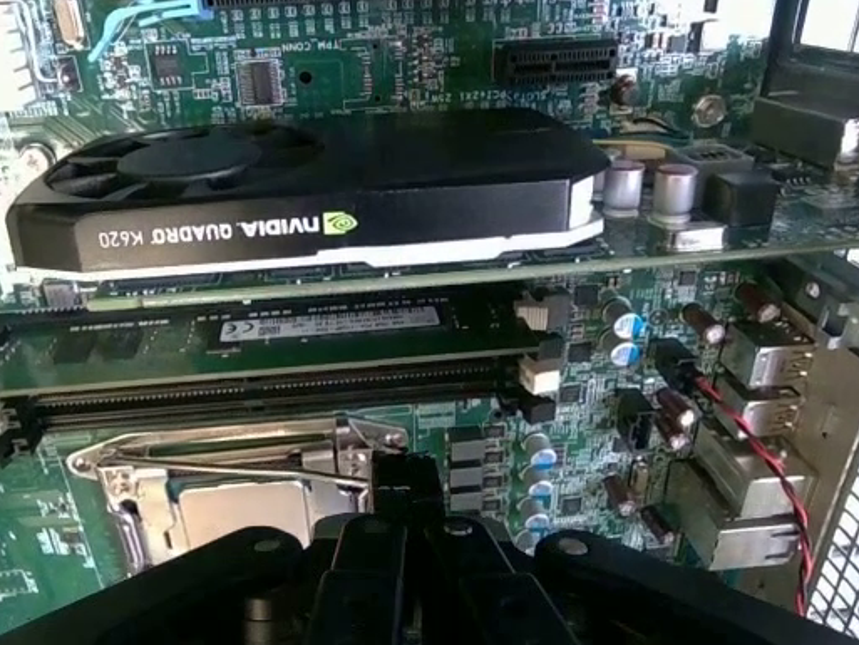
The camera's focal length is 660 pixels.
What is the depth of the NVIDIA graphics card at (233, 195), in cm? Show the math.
Actual size ≈ 8.5 cm
Edge pixels: (10, 206), (592, 179)
Size in pixels = √((592 − 10)² + (206 − 179)²) = 583 px
Depth = focal length × actual size ÷ size in pixels = 660 × 8.5 ÷ 583 = 9.6 cm
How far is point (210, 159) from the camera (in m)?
0.111
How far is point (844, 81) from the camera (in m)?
0.137
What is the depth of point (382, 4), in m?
0.147
